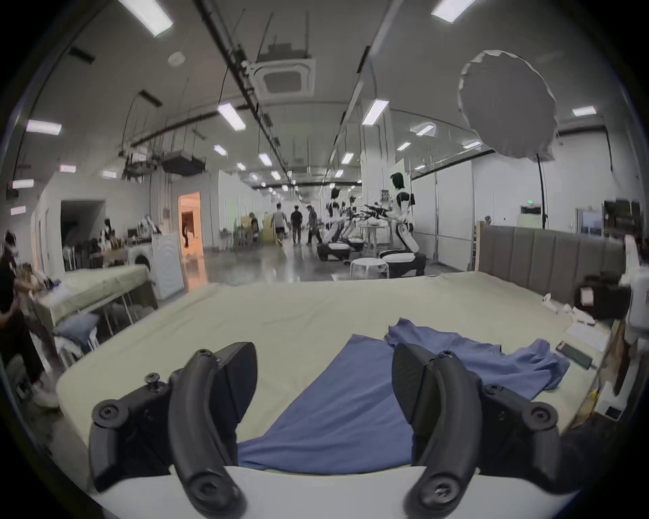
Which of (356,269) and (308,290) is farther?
(356,269)

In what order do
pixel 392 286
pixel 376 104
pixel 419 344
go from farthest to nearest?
pixel 376 104
pixel 392 286
pixel 419 344

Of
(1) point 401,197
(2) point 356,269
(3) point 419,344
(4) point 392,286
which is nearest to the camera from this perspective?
(3) point 419,344

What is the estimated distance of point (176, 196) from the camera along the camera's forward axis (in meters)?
5.96

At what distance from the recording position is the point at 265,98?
8.585 feet

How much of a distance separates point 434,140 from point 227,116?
8.44 m

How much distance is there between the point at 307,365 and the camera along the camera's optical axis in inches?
17.28

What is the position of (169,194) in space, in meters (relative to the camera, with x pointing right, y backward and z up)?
(-6.200, -5.762, 2.632)

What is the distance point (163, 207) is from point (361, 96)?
820.8 centimetres

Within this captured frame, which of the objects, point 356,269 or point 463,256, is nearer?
point 356,269

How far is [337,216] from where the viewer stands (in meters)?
3.98

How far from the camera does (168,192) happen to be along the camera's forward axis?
567.1 centimetres

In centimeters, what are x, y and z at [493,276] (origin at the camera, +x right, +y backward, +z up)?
(114.6, -97.0, -10.7)

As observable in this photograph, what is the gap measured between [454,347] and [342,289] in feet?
2.20

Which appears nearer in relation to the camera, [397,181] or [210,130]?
[397,181]

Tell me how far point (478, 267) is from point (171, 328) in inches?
72.84

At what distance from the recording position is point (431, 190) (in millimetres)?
3304

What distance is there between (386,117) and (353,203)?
3661mm

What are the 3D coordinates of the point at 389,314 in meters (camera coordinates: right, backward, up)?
(0.251, -0.699, -0.208)

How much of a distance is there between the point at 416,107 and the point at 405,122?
40.61 inches

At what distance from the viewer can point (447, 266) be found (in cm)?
305.8

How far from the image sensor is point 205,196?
20.243 ft

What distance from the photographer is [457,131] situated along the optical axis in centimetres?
572.8
